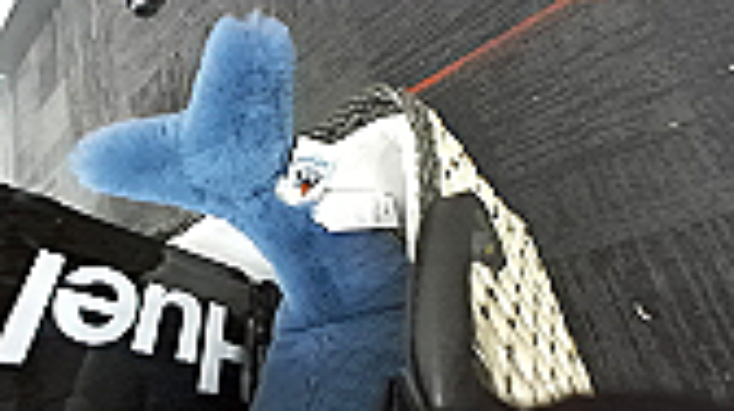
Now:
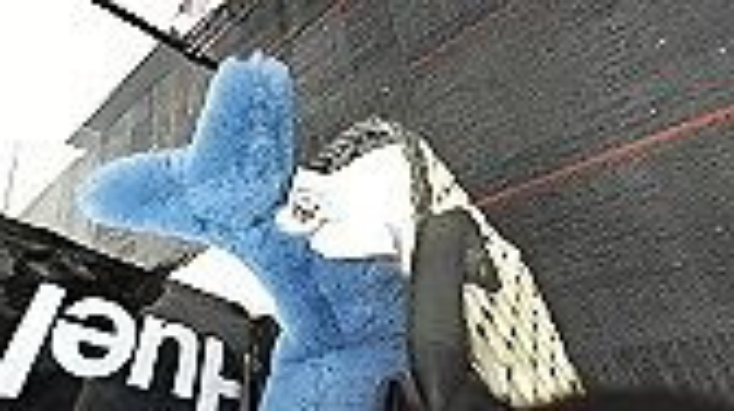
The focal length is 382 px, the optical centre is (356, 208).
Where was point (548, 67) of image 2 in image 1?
out of view
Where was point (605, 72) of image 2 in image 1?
out of view
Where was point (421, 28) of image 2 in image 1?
out of view
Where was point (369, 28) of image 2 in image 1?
out of view
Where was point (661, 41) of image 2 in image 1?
out of view
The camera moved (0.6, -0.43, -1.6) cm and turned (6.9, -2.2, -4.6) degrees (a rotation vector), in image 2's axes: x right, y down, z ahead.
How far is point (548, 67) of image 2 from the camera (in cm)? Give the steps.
In image 1: out of view, so can't triangulate
Depth ≈ 74.2 cm
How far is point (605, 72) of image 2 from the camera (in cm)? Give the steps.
In image 1: out of view, so can't triangulate
Depth ≈ 67.8 cm
